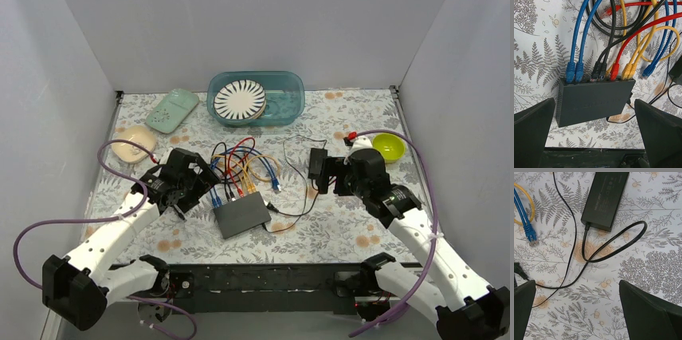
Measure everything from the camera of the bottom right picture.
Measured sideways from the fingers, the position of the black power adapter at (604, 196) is 47 millimetres right.
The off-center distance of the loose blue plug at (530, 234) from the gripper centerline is 98 millimetres left.
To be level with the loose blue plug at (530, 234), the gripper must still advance 164 millimetres.
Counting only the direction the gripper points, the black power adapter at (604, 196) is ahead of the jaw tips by 177 millimetres.
